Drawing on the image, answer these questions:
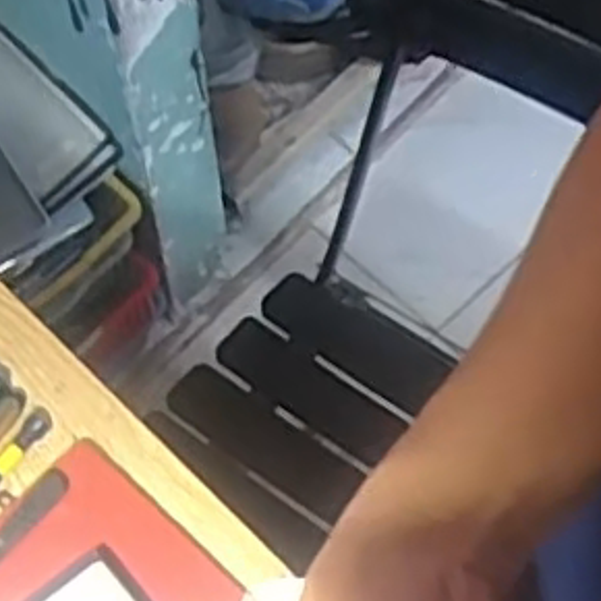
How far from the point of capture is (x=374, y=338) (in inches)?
40.47

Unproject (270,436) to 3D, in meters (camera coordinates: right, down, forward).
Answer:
(-0.026, 0.115, 0.975)

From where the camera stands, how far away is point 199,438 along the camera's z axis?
96.7cm

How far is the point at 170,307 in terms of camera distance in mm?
1382

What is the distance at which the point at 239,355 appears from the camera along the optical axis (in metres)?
1.00

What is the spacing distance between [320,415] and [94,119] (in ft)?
1.27

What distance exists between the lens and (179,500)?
2.273ft

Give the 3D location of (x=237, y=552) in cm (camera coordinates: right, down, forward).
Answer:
(-3.8, 15.0, 67.9)

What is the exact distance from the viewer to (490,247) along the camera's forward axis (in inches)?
61.40

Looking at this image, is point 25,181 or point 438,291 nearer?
point 25,181

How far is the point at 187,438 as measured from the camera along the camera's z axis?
96.4cm

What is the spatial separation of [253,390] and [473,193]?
0.69m

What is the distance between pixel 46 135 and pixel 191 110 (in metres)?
0.14

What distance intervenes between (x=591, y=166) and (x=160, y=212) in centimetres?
83.4

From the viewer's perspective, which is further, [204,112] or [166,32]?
[204,112]

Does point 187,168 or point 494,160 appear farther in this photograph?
point 494,160

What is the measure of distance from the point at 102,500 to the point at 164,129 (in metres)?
0.52

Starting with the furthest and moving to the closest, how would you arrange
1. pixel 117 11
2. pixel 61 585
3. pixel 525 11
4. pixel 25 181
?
pixel 25 181 → pixel 117 11 → pixel 525 11 → pixel 61 585

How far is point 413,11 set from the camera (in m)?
0.84

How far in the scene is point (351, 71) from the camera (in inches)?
58.24

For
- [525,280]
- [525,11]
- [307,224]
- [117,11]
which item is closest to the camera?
[525,280]

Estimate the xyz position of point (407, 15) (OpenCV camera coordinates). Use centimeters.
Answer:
(7.5, -20.1, 84.2)

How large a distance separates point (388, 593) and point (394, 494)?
4.2cm
